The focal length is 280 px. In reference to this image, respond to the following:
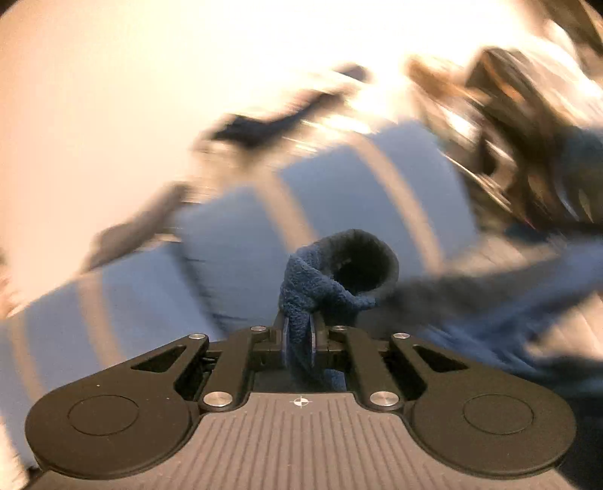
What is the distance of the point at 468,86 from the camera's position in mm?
803

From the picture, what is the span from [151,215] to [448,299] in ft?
1.998

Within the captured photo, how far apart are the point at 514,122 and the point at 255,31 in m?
0.805

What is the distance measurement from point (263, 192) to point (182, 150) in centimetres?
38.6

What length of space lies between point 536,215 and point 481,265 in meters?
0.168

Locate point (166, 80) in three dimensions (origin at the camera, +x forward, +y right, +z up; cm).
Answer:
(65.2, -40.5, 52.5)

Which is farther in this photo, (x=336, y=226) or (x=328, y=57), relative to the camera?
(x=328, y=57)

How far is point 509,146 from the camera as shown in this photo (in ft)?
1.555

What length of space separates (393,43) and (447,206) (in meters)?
0.757

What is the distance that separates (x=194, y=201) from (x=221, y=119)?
0.320 meters

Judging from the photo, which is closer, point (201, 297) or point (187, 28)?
point (201, 297)

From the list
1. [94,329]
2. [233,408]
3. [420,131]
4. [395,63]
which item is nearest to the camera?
[233,408]

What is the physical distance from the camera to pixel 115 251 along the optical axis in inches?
20.50

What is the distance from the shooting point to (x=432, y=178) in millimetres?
528

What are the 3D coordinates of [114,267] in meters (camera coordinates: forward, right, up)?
(0.435, -0.342, -0.022)

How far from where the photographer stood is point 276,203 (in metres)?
0.485

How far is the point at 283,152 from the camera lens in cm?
60.3

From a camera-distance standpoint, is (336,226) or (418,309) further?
(336,226)

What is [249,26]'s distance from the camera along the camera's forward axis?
0.679 meters

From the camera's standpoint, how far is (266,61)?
0.719m

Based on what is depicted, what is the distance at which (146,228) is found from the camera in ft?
1.760

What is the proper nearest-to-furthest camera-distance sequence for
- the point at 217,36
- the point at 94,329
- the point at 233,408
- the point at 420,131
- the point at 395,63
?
the point at 233,408 < the point at 94,329 < the point at 420,131 < the point at 217,36 < the point at 395,63

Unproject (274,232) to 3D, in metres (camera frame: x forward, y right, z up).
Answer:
(0.473, -0.044, 0.038)
